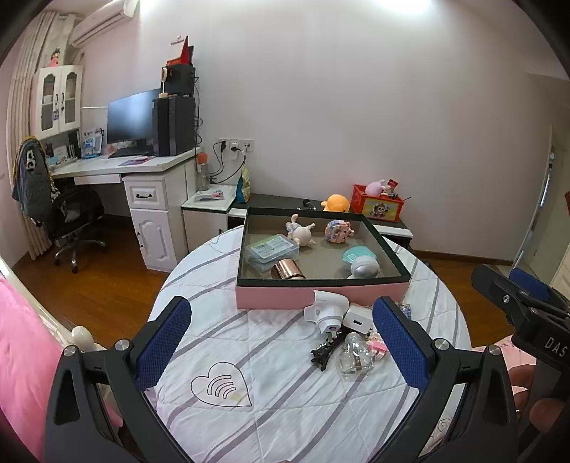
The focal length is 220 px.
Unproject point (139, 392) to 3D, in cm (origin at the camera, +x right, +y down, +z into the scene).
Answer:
(-4.0, 4.5, 4.1)

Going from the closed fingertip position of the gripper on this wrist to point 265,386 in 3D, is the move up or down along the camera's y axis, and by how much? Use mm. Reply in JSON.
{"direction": "down", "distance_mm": 140}

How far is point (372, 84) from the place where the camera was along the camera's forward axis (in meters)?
1.129

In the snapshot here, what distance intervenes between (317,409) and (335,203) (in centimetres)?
119.7

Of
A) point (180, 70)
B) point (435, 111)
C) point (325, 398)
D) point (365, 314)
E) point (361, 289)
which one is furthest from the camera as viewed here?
point (435, 111)

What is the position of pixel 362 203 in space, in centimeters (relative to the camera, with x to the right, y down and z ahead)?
(53.1, -20.0, 134.0)

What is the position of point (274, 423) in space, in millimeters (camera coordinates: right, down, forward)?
(-6, 199, 167)

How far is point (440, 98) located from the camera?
1.071 m

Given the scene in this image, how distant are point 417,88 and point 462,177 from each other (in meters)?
0.849

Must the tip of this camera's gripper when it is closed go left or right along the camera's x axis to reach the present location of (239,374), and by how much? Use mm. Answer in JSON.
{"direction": "left", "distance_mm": 47}

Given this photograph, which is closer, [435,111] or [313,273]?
[313,273]

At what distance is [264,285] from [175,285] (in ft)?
0.525

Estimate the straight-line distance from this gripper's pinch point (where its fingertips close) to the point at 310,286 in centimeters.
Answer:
18.0

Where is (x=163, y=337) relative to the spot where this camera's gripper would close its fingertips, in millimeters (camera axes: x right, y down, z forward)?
(-48, 8, -55)

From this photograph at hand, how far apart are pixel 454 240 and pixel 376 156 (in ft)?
4.008

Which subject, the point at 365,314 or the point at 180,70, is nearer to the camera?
the point at 365,314

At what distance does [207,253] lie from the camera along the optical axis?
0.416 meters

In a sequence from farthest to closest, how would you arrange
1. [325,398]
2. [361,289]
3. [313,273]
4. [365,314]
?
1. [313,273]
2. [361,289]
3. [365,314]
4. [325,398]

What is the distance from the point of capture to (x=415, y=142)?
1.287 m

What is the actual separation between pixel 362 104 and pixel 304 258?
51.53 inches

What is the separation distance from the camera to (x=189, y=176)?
4.280 feet

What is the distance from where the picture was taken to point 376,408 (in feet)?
0.585

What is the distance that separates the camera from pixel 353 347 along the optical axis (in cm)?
25.4

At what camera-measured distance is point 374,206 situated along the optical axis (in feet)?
4.401

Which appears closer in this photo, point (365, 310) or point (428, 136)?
point (365, 310)

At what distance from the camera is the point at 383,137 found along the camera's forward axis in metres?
1.308

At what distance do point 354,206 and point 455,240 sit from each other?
124.4 centimetres
